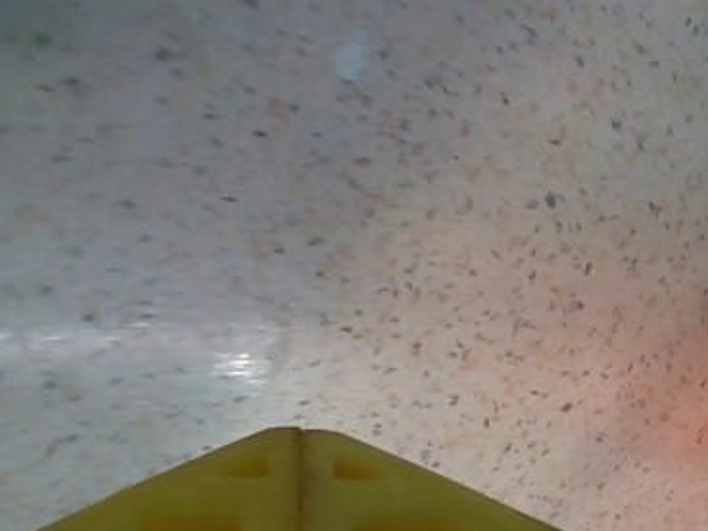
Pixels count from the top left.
depth separation pixel <319, 148> to pixel <342, 374> ... 31 mm
pixel <685, 462> / pixel <584, 317> distance ... 100 mm
camera-to-pixel <68, 114> distance ... 131 mm
pixel <478, 110> distance to camera ... 175 mm
pixel <584, 317>/pixel <317, 96> closer to camera ... pixel <317, 96>
estimated depth of pixel <685, 462> ... 288 mm
